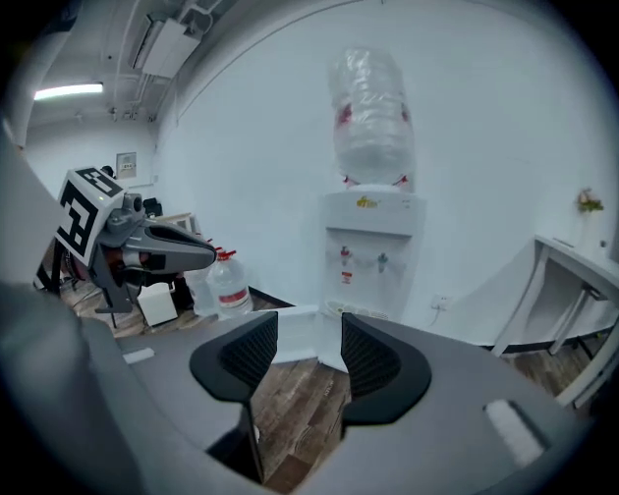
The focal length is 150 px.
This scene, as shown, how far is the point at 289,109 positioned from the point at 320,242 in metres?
0.768

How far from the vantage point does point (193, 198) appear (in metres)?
1.453

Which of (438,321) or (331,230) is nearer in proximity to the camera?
(331,230)

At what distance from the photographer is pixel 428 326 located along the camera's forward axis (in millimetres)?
628

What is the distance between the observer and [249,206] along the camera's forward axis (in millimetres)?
995

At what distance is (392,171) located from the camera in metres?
0.384

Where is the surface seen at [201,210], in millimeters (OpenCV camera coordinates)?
(-1181, -397, 1396)

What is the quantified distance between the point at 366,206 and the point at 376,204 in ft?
0.086

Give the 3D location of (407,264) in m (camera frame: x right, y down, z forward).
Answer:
(0.272, 0.050, 0.371)

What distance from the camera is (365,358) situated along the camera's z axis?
0.080 meters

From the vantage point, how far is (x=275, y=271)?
1.058m

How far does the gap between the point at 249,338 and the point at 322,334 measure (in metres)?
0.662

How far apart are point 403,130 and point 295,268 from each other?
87.2 cm

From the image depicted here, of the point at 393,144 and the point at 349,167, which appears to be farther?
the point at 349,167

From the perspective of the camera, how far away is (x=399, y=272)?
400 millimetres

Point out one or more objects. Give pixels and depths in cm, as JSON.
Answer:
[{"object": "big bottle", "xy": [370, 114], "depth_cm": 31.0}]

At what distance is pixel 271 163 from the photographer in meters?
0.798

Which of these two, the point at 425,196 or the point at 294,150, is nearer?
the point at 425,196
